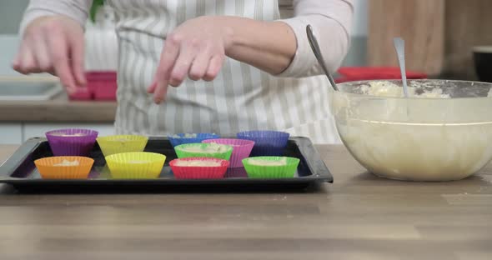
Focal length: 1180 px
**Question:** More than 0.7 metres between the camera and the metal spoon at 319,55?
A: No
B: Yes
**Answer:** B

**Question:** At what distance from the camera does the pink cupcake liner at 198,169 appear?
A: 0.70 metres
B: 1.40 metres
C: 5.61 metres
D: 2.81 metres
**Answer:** B

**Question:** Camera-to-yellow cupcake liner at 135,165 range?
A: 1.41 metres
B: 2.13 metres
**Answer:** A

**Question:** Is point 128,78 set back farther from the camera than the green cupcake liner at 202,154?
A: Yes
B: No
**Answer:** A

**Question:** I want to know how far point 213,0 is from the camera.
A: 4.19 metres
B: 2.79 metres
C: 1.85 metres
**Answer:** C

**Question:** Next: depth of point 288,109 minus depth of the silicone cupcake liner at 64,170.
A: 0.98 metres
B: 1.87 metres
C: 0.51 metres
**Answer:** C

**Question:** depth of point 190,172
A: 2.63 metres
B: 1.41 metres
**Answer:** B

